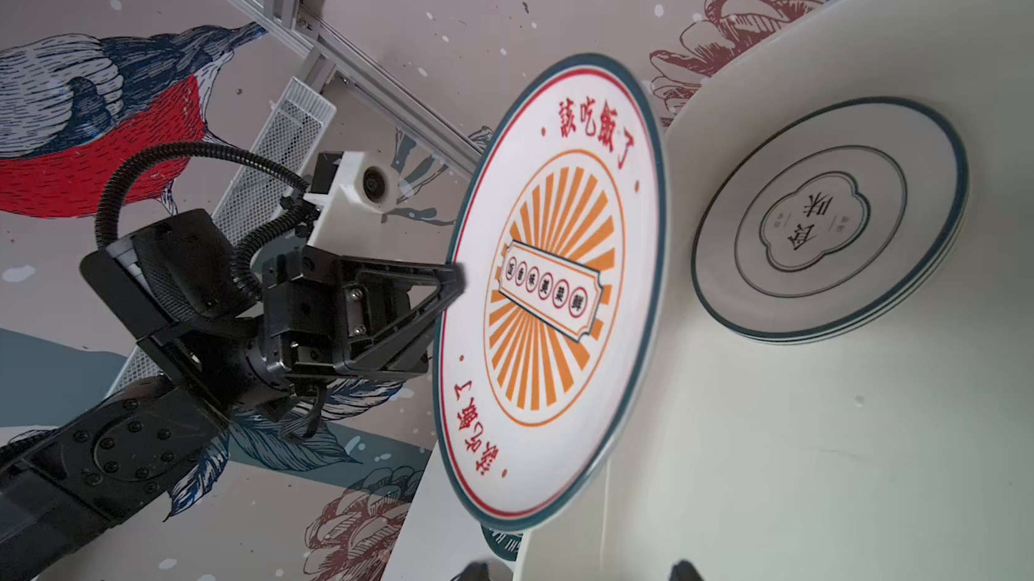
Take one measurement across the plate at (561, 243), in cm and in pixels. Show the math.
Physical size: about 16.5 cm
Edges: (519, 531), (585, 55)
Size in the image = sqrt((585 - 519)^2 + (531 - 55)^2) = 481 px
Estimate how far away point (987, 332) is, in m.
0.227
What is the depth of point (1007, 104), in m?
0.258
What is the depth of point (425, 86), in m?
0.631
